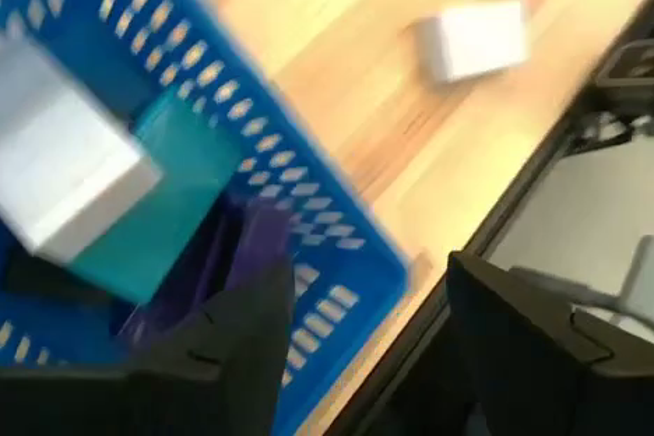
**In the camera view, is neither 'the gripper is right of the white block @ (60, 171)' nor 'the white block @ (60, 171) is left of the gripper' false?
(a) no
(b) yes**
b

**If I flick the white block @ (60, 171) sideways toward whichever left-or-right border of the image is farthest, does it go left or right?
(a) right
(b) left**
a

